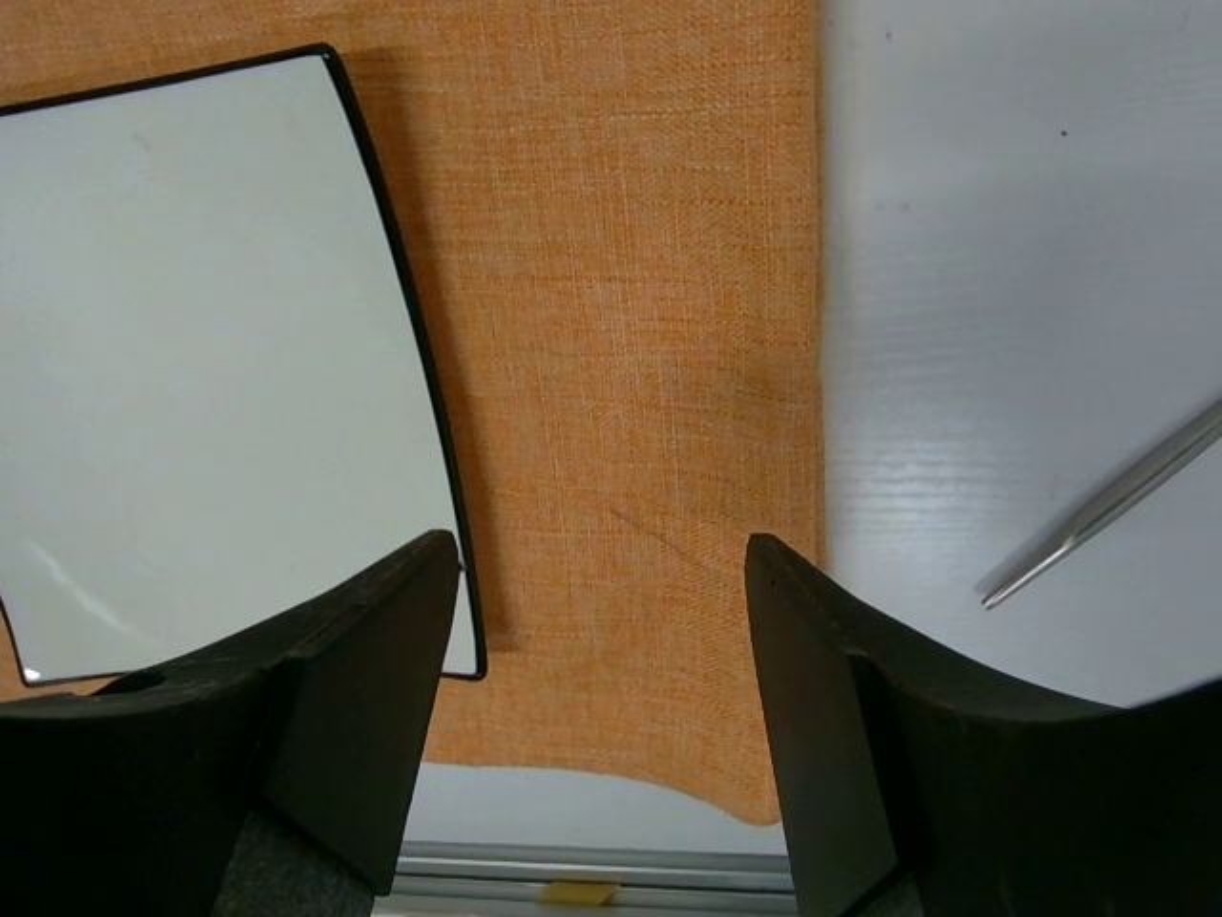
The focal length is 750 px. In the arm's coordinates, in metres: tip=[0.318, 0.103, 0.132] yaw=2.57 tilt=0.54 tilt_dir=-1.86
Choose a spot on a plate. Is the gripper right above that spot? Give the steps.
Plate: at (191, 346)
Going straight down, the gripper lands at: (668, 397)
Error right in the image ≈ -0.171 m
Error up in the image ≈ 0.013 m
Image right, in the arm's axes = (cos(yaw), sin(yaw)) = (cos(2.57), sin(2.57)) = (-0.841, 0.541)
Image up, in the arm's axes = (-sin(yaw), cos(yaw)) = (-0.541, -0.841)
Move = error right × image right + error up × image up = -0.171 × (-0.841, 0.541) + 0.013 × (-0.541, -0.841) = (0.137, -0.103) m
Goal = tip + move = (0.318, 0.103) + (0.137, -0.103) = (0.455, 0.000) m
Distance to move = √(0.137² + (-0.103)²) = 0.171 m
Lined up (within 0.02 m)? 0.171 ≥ 0.02, so no
